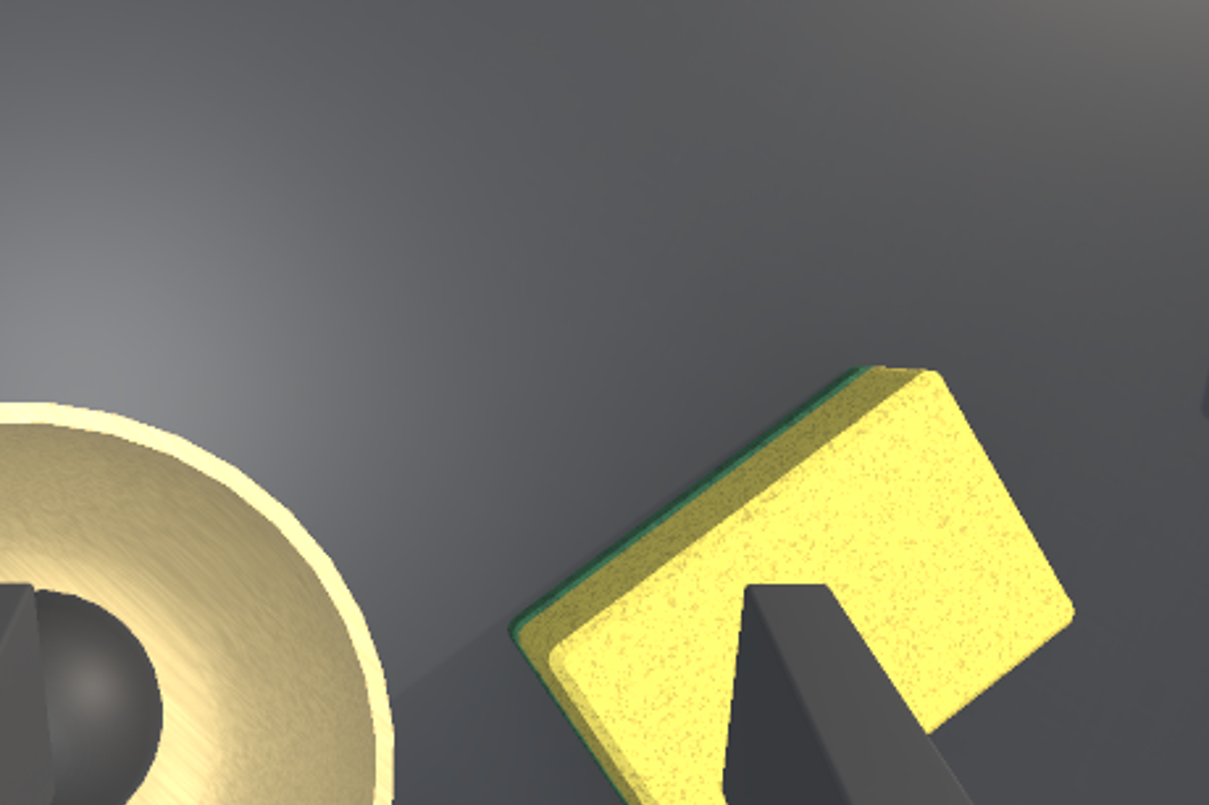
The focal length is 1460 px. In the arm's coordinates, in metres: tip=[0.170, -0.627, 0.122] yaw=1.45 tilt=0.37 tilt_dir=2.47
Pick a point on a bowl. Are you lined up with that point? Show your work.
Bowl: at (43, 509)
Going straight down, the gripper lands at: (254, 522)
Offset right in the image ≈ -0.033 m
Offset up in the image ≈ 0.001 m
Image right, in the arm's axes = (cos(yaw), sin(yaw)) = (cos(1.45), sin(1.45)) = (0.121, 0.993)
Image up, in the arm's axes = (-sin(yaw), cos(yaw)) = (-0.993, 0.121)
Move = offset right · image right + offset up · image up = -0.033 · (0.121, 0.993) + 0.001 · (-0.993, 0.121) = (-0.005, -0.033) m
New position = tip + move = (0.170, -0.627) + (-0.005, -0.033) = (0.165, -0.660) m
Length of the move = √((-0.005)² + (-0.033)²) = 0.033 m
Lined up (within 0.02 m)? 0.033 ≥ 0.02, so no
